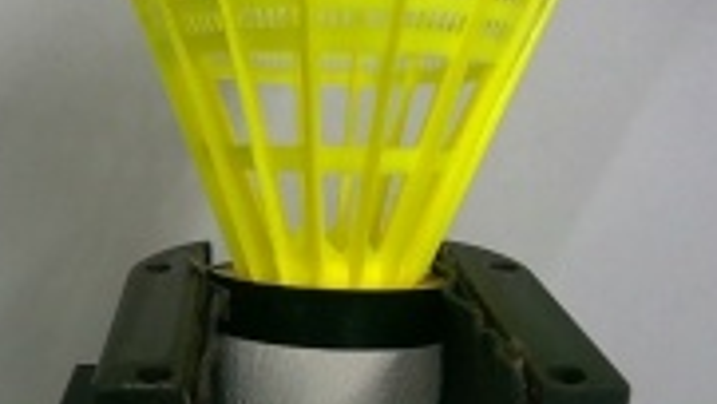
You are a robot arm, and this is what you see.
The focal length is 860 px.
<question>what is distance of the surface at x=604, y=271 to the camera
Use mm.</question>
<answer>192 mm, roughly.</answer>
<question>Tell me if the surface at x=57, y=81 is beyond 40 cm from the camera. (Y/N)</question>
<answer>N</answer>
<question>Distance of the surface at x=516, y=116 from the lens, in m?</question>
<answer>Roughly 0.194 m.</answer>
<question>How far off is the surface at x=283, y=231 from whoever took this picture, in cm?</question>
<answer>Around 7.8 cm.</answer>
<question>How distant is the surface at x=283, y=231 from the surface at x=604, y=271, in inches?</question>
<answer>My estimate is 5.1 in.</answer>
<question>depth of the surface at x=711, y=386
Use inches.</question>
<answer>Close to 7.6 in.</answer>
